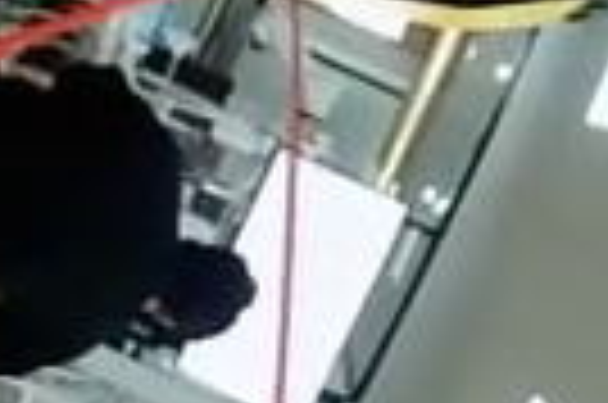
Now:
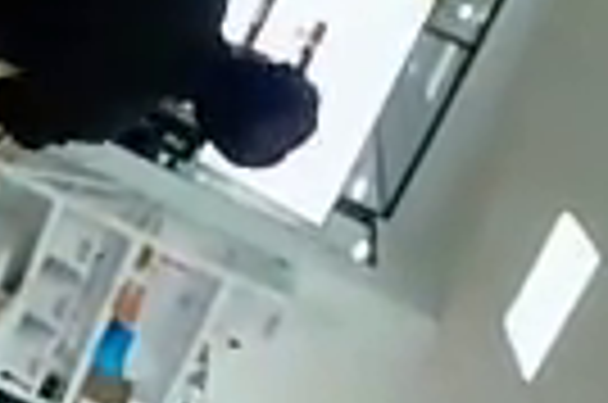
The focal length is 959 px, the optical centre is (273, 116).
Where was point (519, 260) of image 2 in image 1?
out of view
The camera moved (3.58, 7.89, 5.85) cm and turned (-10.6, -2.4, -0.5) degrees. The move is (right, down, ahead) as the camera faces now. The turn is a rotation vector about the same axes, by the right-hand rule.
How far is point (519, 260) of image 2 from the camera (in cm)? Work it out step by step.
In image 1: out of view, so can't triangulate
Depth ≈ 424.1 cm
